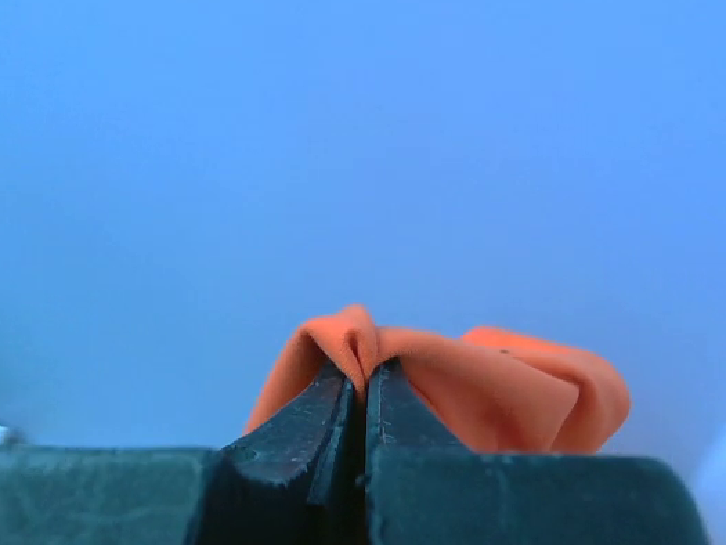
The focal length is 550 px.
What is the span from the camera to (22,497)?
33 millimetres

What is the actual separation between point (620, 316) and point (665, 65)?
0.737ft

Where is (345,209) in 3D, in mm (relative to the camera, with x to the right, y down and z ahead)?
(-16, -57, 498)

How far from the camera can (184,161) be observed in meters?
0.507

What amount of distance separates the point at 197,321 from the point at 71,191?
0.182 m

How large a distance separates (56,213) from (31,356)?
24.8 centimetres

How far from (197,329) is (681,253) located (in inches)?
19.56

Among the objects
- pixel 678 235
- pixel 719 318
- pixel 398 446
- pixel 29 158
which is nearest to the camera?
pixel 398 446

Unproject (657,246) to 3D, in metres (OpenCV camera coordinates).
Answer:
(0.252, -0.022, 0.454)

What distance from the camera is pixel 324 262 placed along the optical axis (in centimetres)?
53.5

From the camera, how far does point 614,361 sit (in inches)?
20.86

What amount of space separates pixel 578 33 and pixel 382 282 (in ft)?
0.889

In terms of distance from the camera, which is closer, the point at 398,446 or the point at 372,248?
the point at 398,446

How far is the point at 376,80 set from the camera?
0.432m

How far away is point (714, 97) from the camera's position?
383mm

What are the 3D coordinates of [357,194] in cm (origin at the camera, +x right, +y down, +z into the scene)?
(-0.4, -6.9, 48.8)

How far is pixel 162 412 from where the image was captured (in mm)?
723

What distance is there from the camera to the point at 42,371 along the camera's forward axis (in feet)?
2.383

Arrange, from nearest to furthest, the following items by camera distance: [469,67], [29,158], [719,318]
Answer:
1. [469,67]
2. [719,318]
3. [29,158]

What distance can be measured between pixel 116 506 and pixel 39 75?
0.567m

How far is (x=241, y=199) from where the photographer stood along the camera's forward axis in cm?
51.6

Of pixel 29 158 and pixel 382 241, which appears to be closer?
pixel 382 241

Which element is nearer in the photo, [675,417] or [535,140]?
[535,140]
